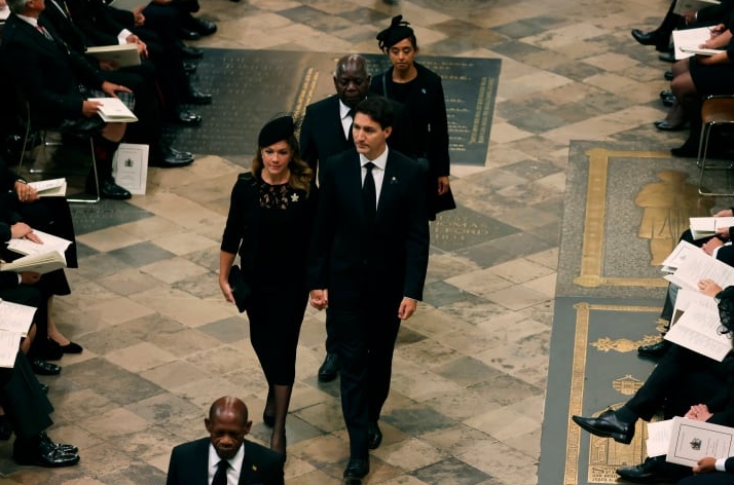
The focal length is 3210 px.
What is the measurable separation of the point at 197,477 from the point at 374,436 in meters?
4.98

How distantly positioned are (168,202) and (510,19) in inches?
332

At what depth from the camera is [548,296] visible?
2347 cm

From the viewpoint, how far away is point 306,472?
63.3 ft

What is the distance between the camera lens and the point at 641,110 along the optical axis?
97.5 feet

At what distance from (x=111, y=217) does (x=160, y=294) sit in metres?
2.55

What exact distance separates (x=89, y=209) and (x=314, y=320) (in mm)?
3990

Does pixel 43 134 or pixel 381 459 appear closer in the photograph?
pixel 381 459

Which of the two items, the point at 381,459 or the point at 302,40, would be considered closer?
the point at 381,459

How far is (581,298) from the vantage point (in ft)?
76.4

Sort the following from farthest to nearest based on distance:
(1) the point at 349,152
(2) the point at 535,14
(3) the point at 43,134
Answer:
(2) the point at 535,14, (3) the point at 43,134, (1) the point at 349,152

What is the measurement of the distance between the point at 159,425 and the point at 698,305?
3.60m

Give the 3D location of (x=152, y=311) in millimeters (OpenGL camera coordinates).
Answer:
(-1550, -502, -23192)

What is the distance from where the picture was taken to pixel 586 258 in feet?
80.2

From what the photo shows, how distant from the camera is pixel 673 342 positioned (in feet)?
61.8

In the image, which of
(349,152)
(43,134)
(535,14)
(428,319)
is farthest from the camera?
(535,14)

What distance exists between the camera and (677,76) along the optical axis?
2780 centimetres

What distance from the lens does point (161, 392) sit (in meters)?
21.1

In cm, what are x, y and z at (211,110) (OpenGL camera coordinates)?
(-145, 123, -2984)

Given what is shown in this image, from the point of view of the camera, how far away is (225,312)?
2319cm

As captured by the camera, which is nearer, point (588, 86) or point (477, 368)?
point (477, 368)

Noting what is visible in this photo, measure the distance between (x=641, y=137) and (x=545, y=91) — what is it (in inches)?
88.0

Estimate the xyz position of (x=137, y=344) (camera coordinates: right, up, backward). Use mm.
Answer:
(-1597, -711, -22287)
